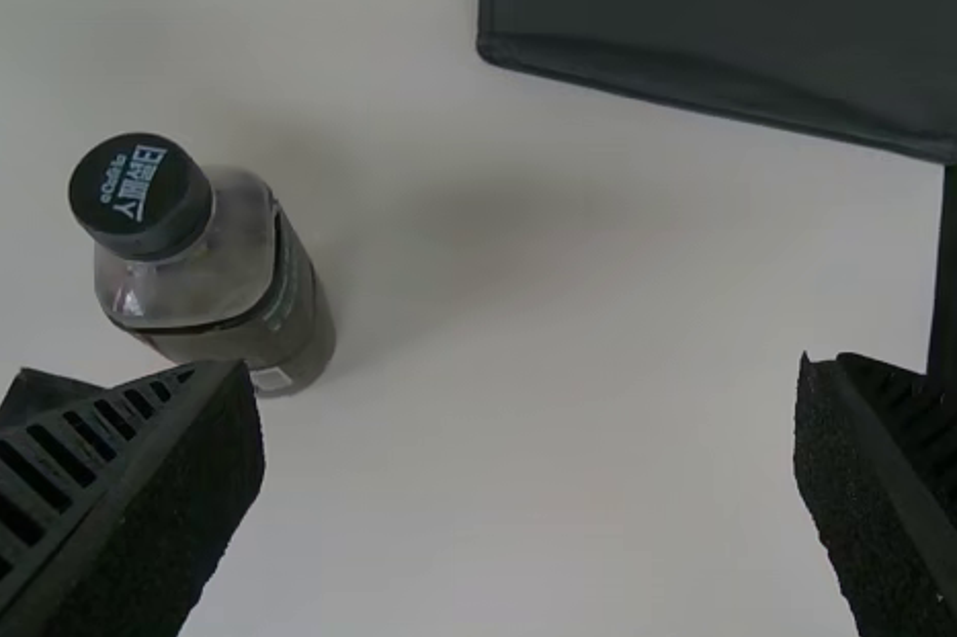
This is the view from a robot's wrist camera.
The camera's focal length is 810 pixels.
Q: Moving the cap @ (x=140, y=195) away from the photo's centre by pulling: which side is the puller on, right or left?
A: Left.
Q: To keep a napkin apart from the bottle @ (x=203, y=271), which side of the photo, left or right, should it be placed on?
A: Right.
